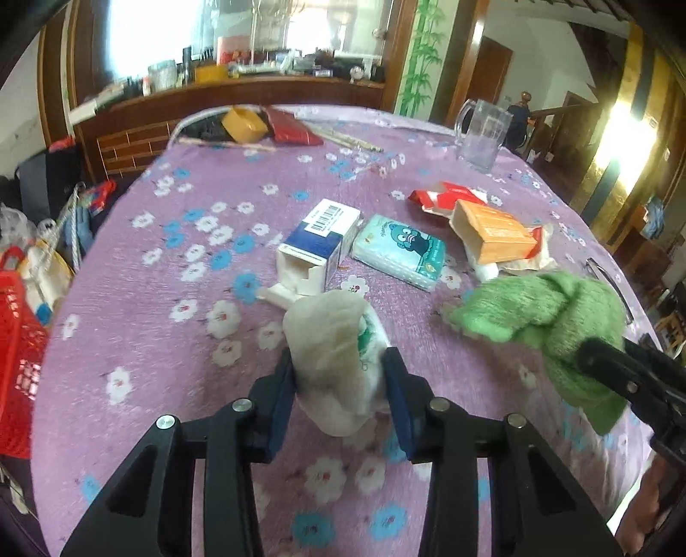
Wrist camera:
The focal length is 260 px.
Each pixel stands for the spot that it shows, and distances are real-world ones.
Question: Any idea how far the spot at (239,158) is from the spot at (168,153)?
Answer: My estimate is 14.3 cm.

Question: Any idea how far the spot at (212,320) is from the spot at (394,184)?
Answer: My estimate is 27.7 cm.

Question: Any idea how far the spot at (130,302) is from the spot at (316,452)?
Answer: My estimate is 17.5 cm.

Question: distance from camera to the spot at (168,153)?
Answer: 32.6 cm or so.

